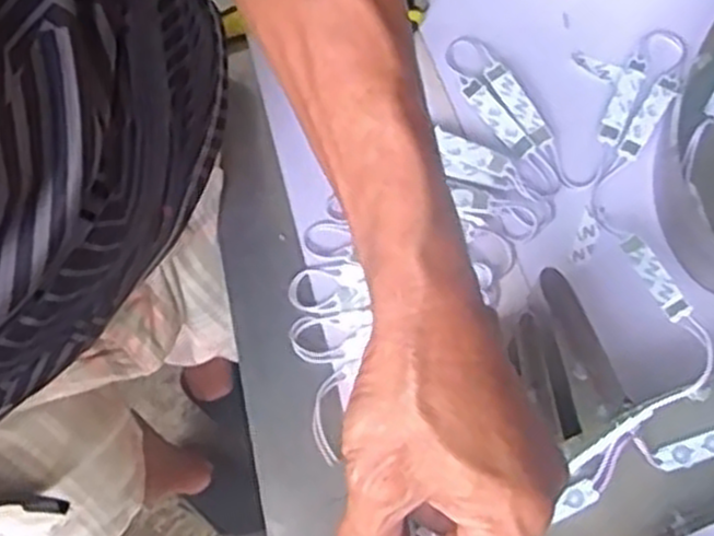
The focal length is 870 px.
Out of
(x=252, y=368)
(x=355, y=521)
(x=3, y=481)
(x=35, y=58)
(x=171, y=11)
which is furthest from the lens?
(x=3, y=481)

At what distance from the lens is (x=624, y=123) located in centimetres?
49.4

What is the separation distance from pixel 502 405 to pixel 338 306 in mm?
192

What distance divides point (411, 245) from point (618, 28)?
0.989 ft

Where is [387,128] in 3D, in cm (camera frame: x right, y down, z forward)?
(1.1, -4.8, 29.9)

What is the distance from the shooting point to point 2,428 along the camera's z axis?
1.603 ft

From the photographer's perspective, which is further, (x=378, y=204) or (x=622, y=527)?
(x=622, y=527)

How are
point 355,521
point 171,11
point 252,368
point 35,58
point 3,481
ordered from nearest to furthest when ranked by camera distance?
point 35,58
point 355,521
point 171,11
point 252,368
point 3,481

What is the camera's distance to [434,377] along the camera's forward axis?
0.289 metres

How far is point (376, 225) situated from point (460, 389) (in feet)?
0.208

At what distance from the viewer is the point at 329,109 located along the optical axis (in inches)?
12.18

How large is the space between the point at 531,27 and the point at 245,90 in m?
0.195

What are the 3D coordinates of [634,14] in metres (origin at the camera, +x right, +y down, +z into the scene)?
(0.171, -0.156, 0.525)

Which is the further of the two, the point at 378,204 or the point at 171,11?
the point at 171,11

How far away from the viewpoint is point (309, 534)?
17.78 inches

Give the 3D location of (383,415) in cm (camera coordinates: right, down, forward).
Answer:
(0.9, 5.1, 29.8)

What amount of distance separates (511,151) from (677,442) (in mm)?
185

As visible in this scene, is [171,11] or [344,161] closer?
[344,161]

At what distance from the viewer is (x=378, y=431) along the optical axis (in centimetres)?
29.9

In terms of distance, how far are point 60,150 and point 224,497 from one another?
3.066 ft

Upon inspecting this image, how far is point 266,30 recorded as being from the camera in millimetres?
321

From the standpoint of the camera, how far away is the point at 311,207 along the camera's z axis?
0.503 metres

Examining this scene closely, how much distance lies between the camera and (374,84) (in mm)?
299
